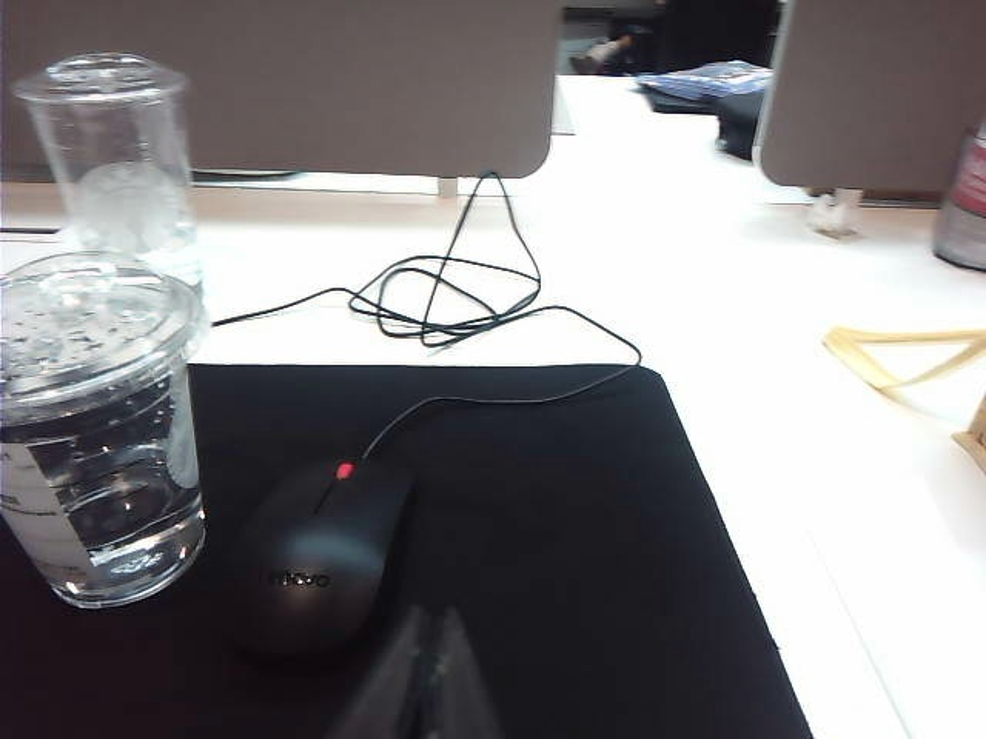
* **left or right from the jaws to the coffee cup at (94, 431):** left
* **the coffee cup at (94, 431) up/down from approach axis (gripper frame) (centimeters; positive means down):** 5.2
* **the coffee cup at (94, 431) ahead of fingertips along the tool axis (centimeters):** 11.5
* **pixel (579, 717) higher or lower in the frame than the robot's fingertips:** lower
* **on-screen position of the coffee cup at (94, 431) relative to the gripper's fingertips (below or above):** above
